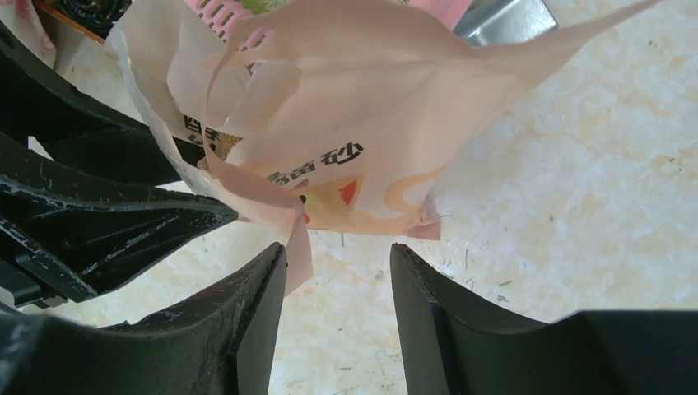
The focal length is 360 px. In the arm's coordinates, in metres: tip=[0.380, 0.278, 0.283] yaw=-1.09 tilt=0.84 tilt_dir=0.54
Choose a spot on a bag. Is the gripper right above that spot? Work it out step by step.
Bag: pixel (337, 129)
Spot straight below the gripper: (354, 219)
Offset right in the image ≈ -0.005 m
Offset up in the image ≈ 0.057 m
Image right, in the arm's axes = (cos(yaw), sin(yaw)) = (cos(-1.09), sin(-1.09)) = (0.462, -0.887)
Image up, in the arm's axes = (-sin(yaw), cos(yaw)) = (0.887, 0.462)
Move = offset right × image right + offset up × image up = -0.005 × (0.462, -0.887) + 0.057 × (0.887, 0.462) = (0.048, 0.031) m
Target = tip + move = (0.380, 0.278) + (0.048, 0.031) = (0.428, 0.309) m
Distance to move = √(0.048² + 0.031²) = 0.057 m
Lined up (within 0.02 m)? 0.057 ≥ 0.02, so no
